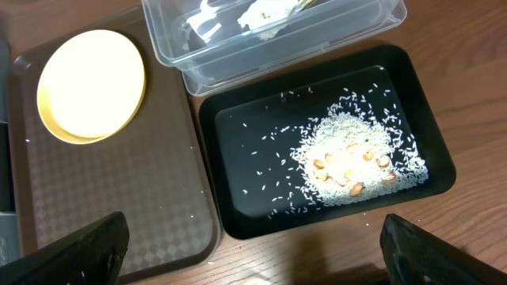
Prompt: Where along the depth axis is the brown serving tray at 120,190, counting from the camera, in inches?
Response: around 14.8 inches

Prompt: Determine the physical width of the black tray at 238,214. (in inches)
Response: around 7.7 inches

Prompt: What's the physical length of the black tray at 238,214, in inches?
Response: around 11.1 inches

